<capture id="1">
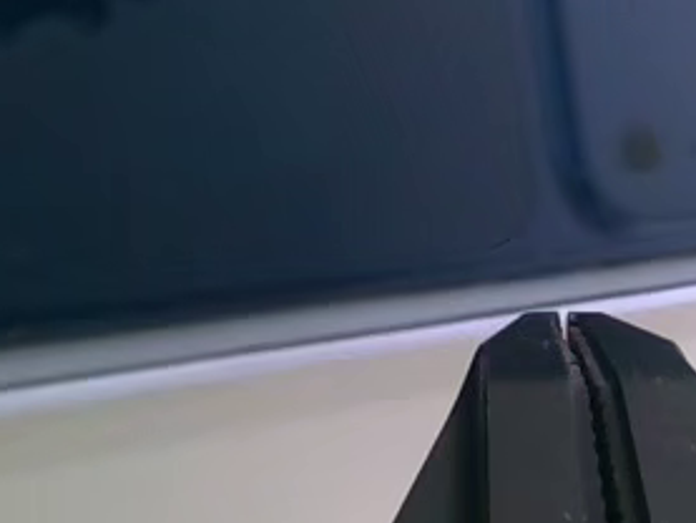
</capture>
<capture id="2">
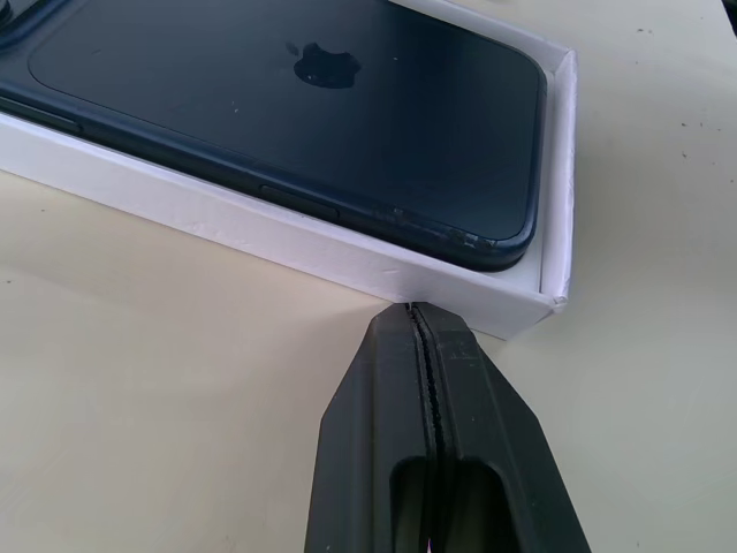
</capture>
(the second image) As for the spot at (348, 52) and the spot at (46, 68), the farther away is the spot at (348, 52).
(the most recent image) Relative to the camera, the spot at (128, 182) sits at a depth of nine centimetres.
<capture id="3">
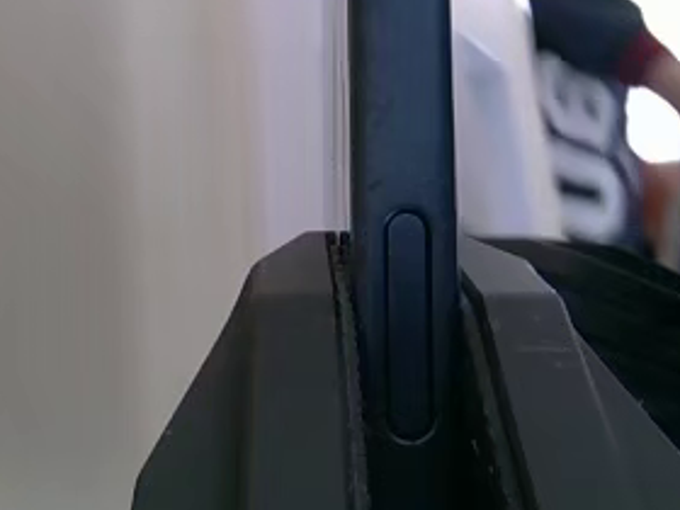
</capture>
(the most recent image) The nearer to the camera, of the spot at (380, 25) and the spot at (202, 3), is the spot at (380, 25).
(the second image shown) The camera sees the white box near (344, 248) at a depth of nine centimetres.
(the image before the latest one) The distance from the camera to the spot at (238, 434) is nine centimetres.
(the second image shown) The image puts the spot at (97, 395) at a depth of nine centimetres.
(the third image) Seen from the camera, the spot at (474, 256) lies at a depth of nine centimetres.
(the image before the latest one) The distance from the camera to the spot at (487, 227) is nine centimetres.
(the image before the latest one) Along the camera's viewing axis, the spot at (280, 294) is ten centimetres out.
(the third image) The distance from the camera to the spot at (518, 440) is seven centimetres.
